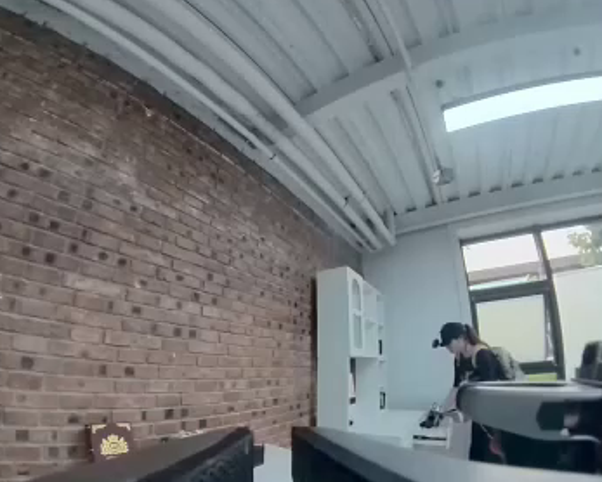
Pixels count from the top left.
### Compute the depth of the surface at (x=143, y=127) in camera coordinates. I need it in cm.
112.7cm

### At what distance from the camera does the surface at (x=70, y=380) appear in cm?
57.6cm

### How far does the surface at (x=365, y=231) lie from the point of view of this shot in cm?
272.0cm

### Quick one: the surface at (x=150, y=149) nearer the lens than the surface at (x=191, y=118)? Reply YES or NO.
YES

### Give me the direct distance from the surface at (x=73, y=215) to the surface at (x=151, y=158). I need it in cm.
48.6cm

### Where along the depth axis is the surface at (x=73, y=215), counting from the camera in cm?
76.1cm

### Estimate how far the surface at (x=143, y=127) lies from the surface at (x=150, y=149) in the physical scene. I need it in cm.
12.9cm

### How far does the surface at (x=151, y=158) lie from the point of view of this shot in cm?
113.2cm

